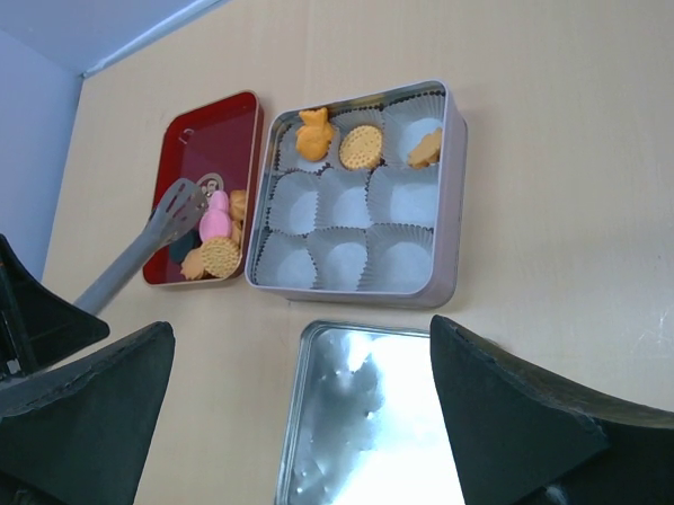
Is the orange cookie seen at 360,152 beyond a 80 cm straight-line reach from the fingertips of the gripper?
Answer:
no
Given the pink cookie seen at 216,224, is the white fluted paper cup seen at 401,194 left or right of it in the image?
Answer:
right
